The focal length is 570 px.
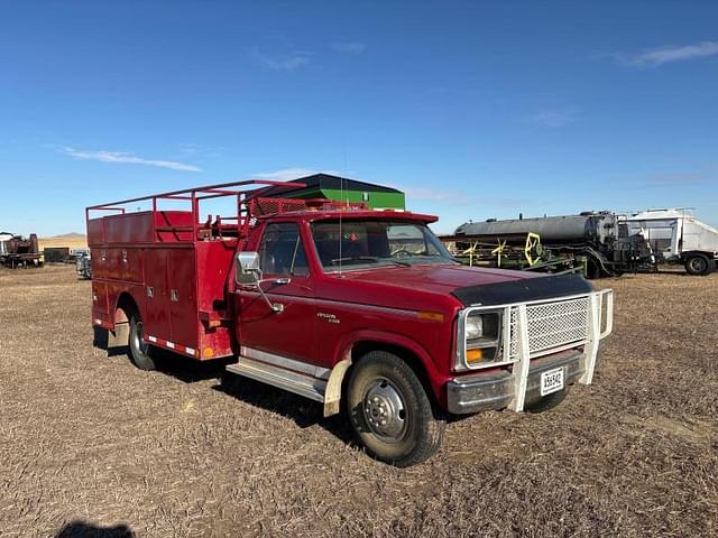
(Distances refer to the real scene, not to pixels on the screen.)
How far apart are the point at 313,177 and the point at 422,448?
53.9 feet

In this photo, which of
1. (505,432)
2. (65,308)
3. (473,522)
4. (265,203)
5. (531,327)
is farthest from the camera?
(65,308)

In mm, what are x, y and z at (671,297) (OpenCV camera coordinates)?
(8265, 757, 15086)

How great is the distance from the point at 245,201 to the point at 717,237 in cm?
2317

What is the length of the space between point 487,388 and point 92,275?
7.41m

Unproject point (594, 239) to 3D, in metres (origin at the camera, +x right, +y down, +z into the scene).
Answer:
(9.30, -1.18, 22.56)

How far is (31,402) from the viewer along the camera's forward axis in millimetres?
6352

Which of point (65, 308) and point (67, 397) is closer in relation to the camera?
point (67, 397)

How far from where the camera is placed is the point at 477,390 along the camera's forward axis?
153 inches

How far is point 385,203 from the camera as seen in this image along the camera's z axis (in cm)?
2012

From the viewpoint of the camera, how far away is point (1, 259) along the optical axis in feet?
119

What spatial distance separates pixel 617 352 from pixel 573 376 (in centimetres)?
416

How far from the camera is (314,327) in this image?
16.3 feet

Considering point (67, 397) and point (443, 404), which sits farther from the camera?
point (67, 397)

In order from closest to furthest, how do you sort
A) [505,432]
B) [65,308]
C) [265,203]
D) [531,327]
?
[531,327] < [505,432] < [265,203] < [65,308]

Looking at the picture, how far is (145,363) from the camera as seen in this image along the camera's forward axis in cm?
792

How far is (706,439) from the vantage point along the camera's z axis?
4.82 m

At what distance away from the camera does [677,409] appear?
560cm

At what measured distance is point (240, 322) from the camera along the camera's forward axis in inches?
236

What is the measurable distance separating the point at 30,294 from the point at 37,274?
1405cm

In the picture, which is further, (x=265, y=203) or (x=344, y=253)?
(x=265, y=203)

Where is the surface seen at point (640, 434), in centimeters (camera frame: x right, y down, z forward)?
(245, 144, 496)

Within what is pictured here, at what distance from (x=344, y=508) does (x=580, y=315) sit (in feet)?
8.13
